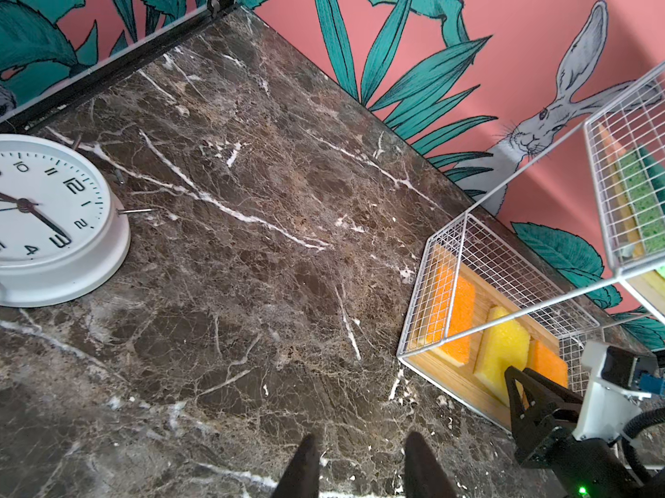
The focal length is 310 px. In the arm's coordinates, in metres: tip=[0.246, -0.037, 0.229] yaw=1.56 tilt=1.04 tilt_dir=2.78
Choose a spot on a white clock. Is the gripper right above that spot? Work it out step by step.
White clock: at (24, 224)
Going straight down, the gripper lands at: (221, 450)
Error right in the picture ≈ -0.162 m
Error up in the picture ≈ 0.133 m
Picture right, in the arm's axes = (cos(yaw), sin(yaw)) = (cos(1.56), sin(1.56)) = (0.011, 1.000)
Picture up, in the arm's axes = (-sin(yaw), cos(yaw)) = (-1.000, 0.011)
Move = error right × picture right + error up × picture up = -0.162 × (0.011, 1.000) + 0.133 × (-1.000, 0.011) = (-0.135, -0.161) m
New position = tip + move = (0.246, -0.037) + (-0.135, -0.161) = (0.111, -0.198) m
Length of the move = √((-0.135)² + (-0.161)²) = 0.210 m
Lined up (within 0.02 m)? 0.210 ≥ 0.02, so no
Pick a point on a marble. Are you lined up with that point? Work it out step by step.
Marble: at (118, 412)
Going straight down, the gripper lands at: (221, 450)
Error right in the picture ≈ -0.079 m
Error up in the picture ≈ 0.025 m
Picture right, in the arm's axes = (cos(yaw), sin(yaw)) = (cos(1.56), sin(1.56)) = (0.011, 1.000)
Picture up, in the arm's axes = (-sin(yaw), cos(yaw)) = (-1.000, 0.011)
Move = error right × picture right + error up × picture up = -0.079 × (0.011, 1.000) + 0.025 × (-1.000, 0.011) = (-0.026, -0.079) m
New position = tip + move = (0.246, -0.037) + (-0.026, -0.079) = (0.220, -0.116) m
Length of the move = √((-0.026)² + (-0.079)²) = 0.083 m
Lined up (within 0.02 m)? 0.083 ≥ 0.02, so no
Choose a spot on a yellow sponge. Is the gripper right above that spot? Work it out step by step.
Yellow sponge: at (506, 338)
Going straight down, the gripper lands at: (221, 450)
Error right in the picture ≈ 0.355 m
Error up in the picture ≈ 0.128 m
Picture right, in the arm's axes = (cos(yaw), sin(yaw)) = (cos(1.56), sin(1.56)) = (0.011, 1.000)
Picture up, in the arm's axes = (-sin(yaw), cos(yaw)) = (-1.000, 0.011)
Move = error right × picture right + error up × picture up = 0.355 × (0.011, 1.000) + 0.128 × (-1.000, 0.011) = (-0.124, 0.356) m
New position = tip + move = (0.246, -0.037) + (-0.124, 0.356) = (0.122, 0.319) m
Length of the move = √((-0.124)² + 0.356²) = 0.377 m
Lined up (within 0.02 m)? 0.377 ≥ 0.02, so no
